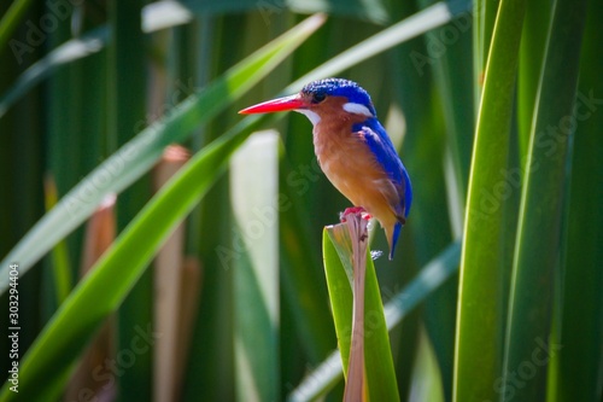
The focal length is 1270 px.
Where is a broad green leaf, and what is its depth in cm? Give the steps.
Pixel: (256, 266)
Opposite edges: (256, 133), (258, 398)
Size in the image = √((258 − 256)² + (398 − 133)²) = 265 px
Real size ≈ 15.5 cm
Depth = focal length × real size ÷ size in the image = 1270 × 15.5 ÷ 265 = 74.3 cm
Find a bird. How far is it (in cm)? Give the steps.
Pixel: (352, 149)
Opposite edges: (304, 86), (405, 221)
Size in the image = √((405 − 304)² + (221 − 86)²) = 169 px
Real size ≈ 8.1 cm
Depth = focal length × real size ÷ size in the image = 1270 × 8.1 ÷ 169 = 60.9 cm
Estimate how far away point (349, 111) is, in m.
0.612
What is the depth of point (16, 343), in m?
0.905
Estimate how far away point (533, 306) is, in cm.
64.0
